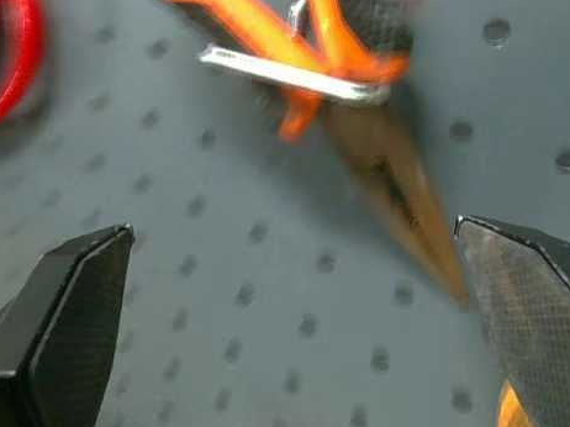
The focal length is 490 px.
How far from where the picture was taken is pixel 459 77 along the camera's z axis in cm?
12.0

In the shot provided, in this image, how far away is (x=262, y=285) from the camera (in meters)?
0.16

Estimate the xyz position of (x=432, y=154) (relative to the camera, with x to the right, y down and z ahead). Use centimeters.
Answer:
(3.8, -1.5, 12.7)

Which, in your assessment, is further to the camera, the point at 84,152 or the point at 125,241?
the point at 84,152

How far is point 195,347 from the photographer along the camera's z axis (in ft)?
0.59

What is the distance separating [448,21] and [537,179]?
0.143ft

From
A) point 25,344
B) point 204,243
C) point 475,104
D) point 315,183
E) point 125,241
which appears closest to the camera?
point 25,344

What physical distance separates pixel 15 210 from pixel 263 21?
15.6cm

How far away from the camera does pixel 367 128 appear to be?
110 mm

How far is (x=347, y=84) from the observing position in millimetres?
97

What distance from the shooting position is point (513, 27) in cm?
11.3

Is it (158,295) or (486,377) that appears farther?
(158,295)

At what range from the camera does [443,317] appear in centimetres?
13.9

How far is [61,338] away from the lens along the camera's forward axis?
6.7 centimetres

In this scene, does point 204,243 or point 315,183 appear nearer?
point 315,183

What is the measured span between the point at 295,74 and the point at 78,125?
0.11m

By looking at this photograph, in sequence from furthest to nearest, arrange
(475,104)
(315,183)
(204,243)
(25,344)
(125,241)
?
(204,243) → (315,183) → (475,104) → (125,241) → (25,344)

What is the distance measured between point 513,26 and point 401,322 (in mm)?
83

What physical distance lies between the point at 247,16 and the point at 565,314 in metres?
0.08

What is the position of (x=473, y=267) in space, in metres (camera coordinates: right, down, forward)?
(0.038, 0.011, 0.102)

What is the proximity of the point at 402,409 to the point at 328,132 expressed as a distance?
9.2 cm

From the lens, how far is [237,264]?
161 mm

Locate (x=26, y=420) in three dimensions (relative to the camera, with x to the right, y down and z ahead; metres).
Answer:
(-0.034, 0.027, 0.061)
